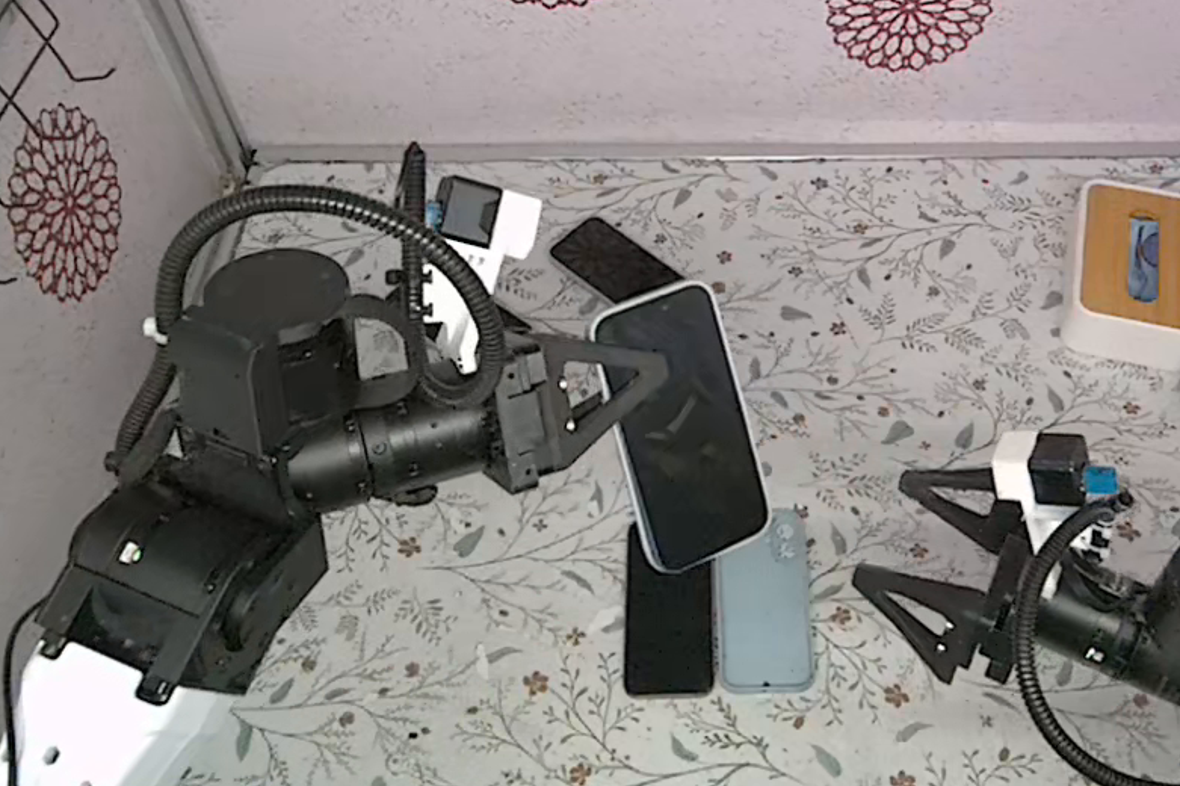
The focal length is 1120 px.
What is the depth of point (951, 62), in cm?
120.5
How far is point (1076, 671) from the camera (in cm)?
88.6
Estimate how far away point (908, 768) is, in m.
0.84
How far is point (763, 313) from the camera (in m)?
1.11
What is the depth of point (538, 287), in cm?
111.8
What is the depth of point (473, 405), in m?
0.52
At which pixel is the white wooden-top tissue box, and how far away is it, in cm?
(1144, 256), 110.5 cm
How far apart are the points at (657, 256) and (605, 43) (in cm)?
23.2
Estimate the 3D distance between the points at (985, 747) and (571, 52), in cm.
75.9
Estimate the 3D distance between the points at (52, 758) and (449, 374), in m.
0.21
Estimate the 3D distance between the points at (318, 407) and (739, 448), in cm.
23.8
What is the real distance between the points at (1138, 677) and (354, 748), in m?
0.57
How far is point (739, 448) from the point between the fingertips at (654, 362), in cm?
7.3
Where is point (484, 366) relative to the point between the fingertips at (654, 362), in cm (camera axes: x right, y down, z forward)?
-7.3, -0.5, -8.1
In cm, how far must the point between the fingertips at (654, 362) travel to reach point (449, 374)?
11.3
